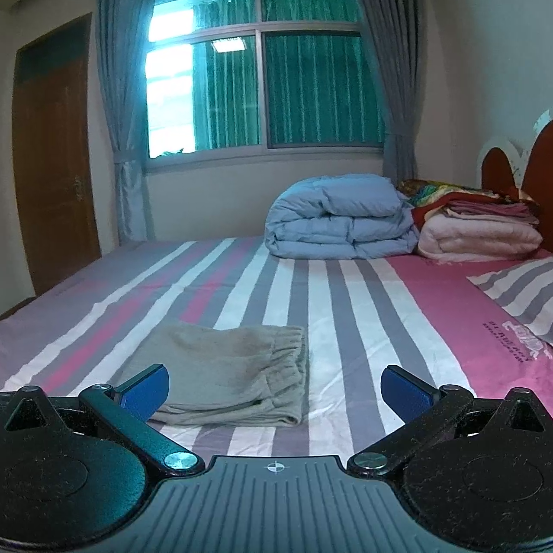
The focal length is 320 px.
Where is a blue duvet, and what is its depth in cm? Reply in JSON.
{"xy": [352, 216], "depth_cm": 108.5}
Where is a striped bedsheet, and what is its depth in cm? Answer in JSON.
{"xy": [416, 313], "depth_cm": 68.3}
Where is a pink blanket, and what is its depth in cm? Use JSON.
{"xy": [448, 239], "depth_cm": 99.5}
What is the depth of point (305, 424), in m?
0.411
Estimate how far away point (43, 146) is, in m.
1.768
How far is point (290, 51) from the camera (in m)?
1.661
